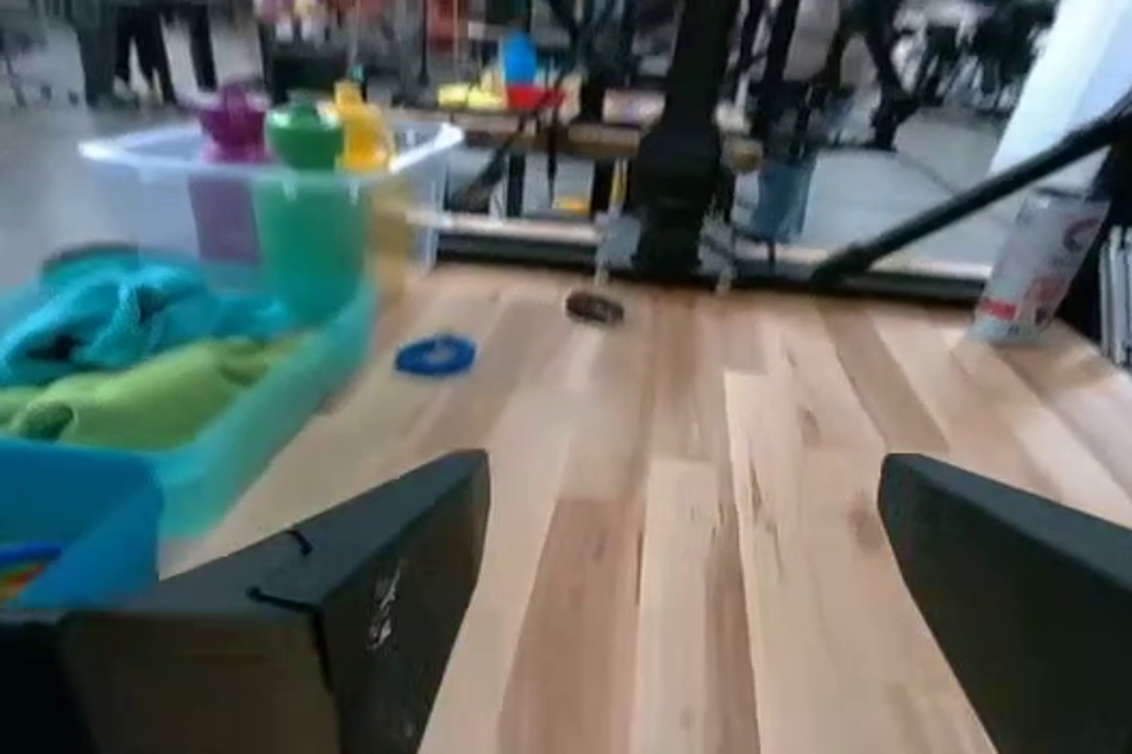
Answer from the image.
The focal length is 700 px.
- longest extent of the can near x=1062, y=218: 6.3 inches
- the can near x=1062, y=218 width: 2.9 inches
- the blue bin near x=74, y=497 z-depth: 13.1 inches
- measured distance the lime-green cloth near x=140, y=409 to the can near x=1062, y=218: 31.1 inches
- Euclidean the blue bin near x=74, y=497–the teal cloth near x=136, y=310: 6.5 inches
